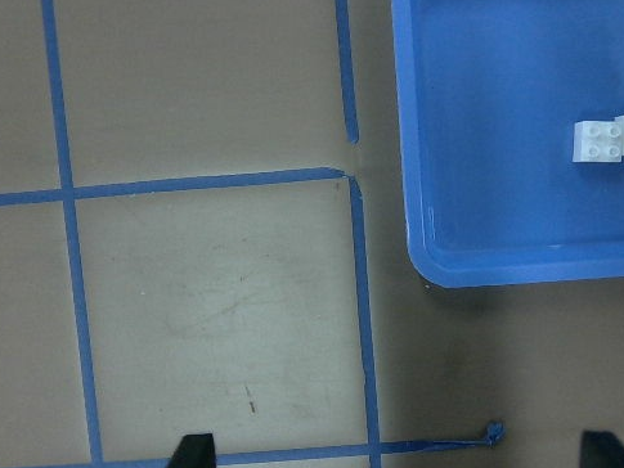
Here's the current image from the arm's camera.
Could you tell me how far apart pixel 94,219 and pixel 171,49 really are?
A. 15.8 centimeters
B. 7.6 centimeters
Answer:
A
Work out how far pixel 449,131 is from the camera's viewpoint.
A. 48.5 centimeters
B. 98.8 centimeters
C. 201.0 centimeters
D. 23.9 centimeters
Answer:
A
I want to know how far pixel 49,219 is from the camera.
A. 97.4 centimeters
B. 180.6 centimeters
C. 28.3 centimeters
D. 52.6 centimeters
Answer:
D
Is pixel 171,49 in excess of 100 centimeters from the lens?
A. Yes
B. No
Answer:
B
what is distance of pixel 94,219 to the camera
A. 90.0 centimeters
B. 52.2 centimeters
C. 267.7 centimeters
D. 155.2 centimeters
Answer:
B
Compute the depth of pixel 537,325 in camera coordinates.
A. 34.5 centimeters
B. 49.6 centimeters
Answer:
B
Is the gap between the camera and pixel 274,274 smaller than 32 centimeters?
A. No
B. Yes
Answer:
A
